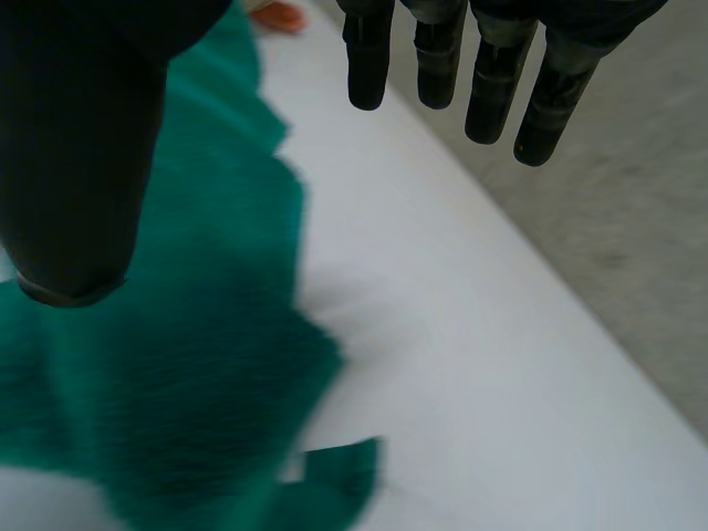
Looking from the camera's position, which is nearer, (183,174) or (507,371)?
(183,174)

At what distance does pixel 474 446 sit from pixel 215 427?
21.9cm

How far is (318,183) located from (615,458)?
1.243 feet

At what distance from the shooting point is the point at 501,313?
0.456 metres

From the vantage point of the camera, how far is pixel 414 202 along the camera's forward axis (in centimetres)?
50.9

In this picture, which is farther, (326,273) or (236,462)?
(326,273)

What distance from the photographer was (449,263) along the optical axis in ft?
1.515

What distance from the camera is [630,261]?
586 mm

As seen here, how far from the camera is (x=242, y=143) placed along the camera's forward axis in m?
0.265

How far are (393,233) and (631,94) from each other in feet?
1.293

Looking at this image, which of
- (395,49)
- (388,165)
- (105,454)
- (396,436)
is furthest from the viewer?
(395,49)

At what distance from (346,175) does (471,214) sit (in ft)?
0.743

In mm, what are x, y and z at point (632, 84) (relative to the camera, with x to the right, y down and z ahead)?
(364, -229, 557)

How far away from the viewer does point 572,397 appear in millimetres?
428

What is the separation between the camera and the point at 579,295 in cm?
63.3

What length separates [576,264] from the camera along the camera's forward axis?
0.630 meters

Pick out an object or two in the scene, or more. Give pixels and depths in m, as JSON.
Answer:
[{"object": "green cloth", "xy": [166, 364], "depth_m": 0.156}]

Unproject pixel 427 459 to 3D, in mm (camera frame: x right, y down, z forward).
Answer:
(49, 125, 274)
